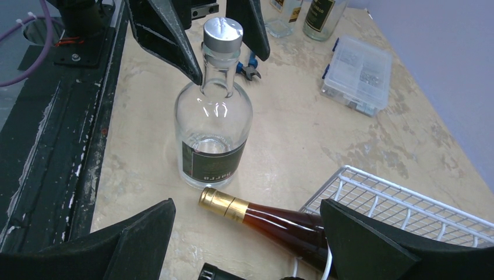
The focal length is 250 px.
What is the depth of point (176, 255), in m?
0.32
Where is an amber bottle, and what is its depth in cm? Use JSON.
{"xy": [292, 227], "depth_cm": 31.0}
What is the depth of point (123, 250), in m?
0.09
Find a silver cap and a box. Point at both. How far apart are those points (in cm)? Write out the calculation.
Silver cap: at (223, 30), depth ≈ 20.6 cm
Box: at (357, 78), depth ≈ 54.1 cm
Difference in the image plane ≈ 25.4 cm
Depth difference = 54.1 - 20.6 = 33.5 cm
Distance = √(difference in the image plane² + depth difference²) = √(25.4² + 33.5²) = 42.0 cm
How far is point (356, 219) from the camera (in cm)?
10.2
